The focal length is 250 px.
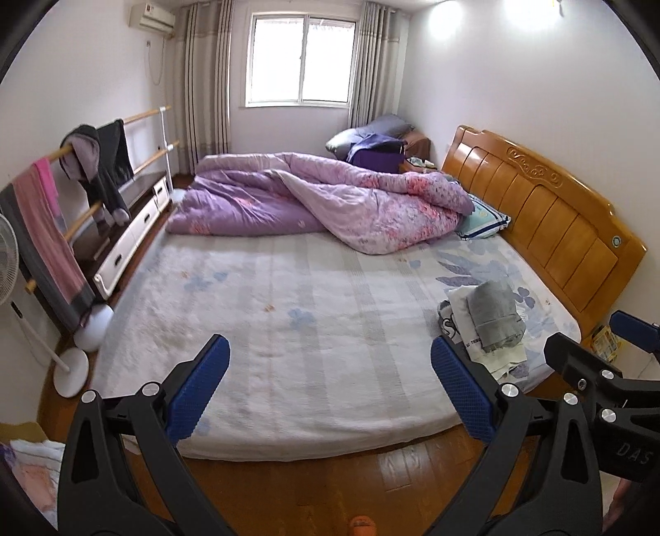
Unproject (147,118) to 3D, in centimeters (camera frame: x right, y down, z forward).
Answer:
(-206.0, -166.3, 192.1)

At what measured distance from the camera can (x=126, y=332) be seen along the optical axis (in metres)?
0.63

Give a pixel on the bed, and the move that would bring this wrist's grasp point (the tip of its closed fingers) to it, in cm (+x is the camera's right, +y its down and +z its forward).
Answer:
(289,330), offset (-12.7, 16.4, 63.4)

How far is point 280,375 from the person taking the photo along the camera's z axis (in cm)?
64.0

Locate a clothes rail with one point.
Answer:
(84, 217)

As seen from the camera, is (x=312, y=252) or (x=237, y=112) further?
(x=237, y=112)

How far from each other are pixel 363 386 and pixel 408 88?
3434 millimetres

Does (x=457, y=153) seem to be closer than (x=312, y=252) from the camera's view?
No

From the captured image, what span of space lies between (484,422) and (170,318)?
2.930 feet

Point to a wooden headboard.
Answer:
(549, 215)

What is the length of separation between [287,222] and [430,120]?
224.5 cm

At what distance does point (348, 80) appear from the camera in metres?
2.76

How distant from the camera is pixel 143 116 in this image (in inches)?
59.85

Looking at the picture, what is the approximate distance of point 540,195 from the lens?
1047 millimetres

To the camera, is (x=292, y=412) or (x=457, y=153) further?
(x=457, y=153)

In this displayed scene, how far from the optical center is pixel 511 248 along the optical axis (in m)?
1.26

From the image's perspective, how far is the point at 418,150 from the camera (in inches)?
94.94

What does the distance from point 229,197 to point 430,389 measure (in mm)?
1244

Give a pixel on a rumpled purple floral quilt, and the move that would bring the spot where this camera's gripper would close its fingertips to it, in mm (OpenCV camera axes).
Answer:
[322, 198], offset (-37, -354, 1030)

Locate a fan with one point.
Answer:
(8, 264)

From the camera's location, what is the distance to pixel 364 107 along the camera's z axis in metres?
2.88

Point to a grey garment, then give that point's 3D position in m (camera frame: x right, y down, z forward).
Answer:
[497, 316], at (0.489, 0.145, 0.613)

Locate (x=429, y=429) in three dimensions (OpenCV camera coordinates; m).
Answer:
(0.300, 0.493, 0.607)
